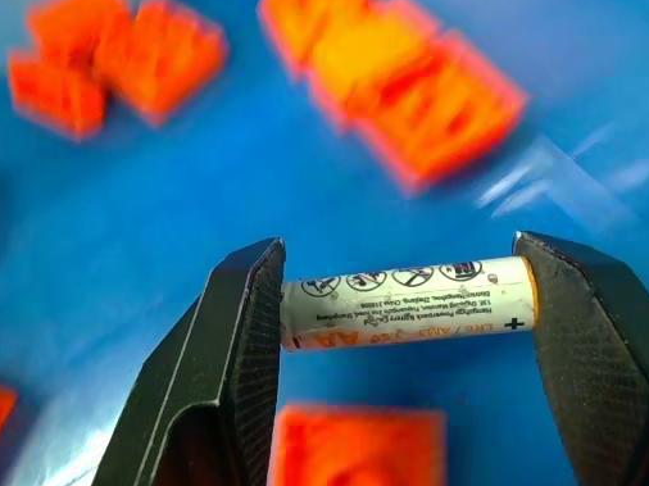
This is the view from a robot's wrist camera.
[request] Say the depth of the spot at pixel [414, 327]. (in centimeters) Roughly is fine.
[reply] Roughly 10 cm from the viewpoint.
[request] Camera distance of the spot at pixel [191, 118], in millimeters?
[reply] Estimated at 160 mm.
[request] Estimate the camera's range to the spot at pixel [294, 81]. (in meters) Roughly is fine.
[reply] 0.16 m.
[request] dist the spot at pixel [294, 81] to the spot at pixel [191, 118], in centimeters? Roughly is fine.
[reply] I get 3 cm.
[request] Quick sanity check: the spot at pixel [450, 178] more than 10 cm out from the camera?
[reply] yes
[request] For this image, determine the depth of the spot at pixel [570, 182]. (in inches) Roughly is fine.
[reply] I'd estimate 5 in.
